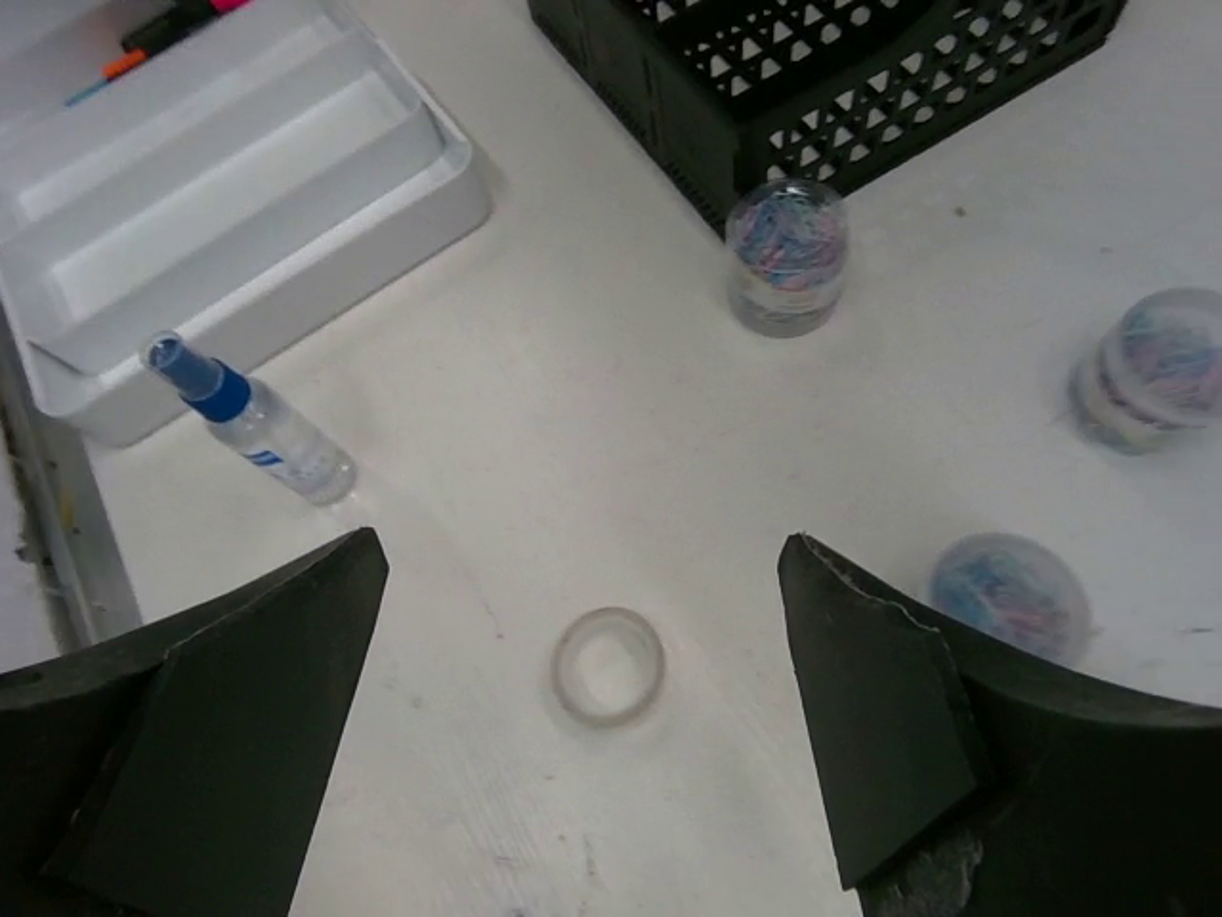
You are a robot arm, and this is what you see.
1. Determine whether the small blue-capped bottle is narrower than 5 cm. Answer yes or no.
Yes
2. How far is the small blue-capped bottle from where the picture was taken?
31.0 cm
